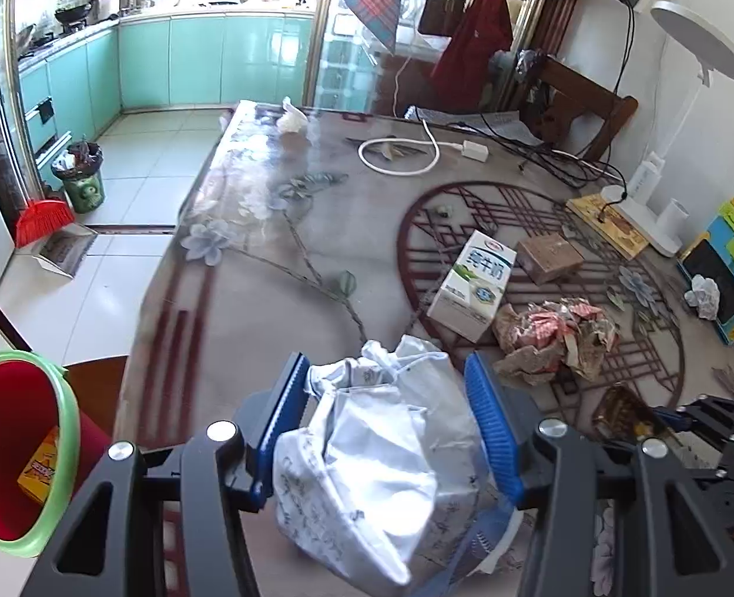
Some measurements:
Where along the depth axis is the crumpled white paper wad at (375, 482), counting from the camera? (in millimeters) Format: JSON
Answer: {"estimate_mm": 79}
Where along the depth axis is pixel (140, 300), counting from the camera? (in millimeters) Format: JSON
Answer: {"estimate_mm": 1131}
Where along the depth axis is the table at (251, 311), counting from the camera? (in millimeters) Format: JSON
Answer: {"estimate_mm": 300}
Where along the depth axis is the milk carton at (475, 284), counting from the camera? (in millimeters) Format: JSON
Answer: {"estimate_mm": 312}
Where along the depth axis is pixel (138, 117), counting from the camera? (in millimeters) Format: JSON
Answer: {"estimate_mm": 2024}
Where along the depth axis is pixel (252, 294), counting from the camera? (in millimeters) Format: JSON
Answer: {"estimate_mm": 311}
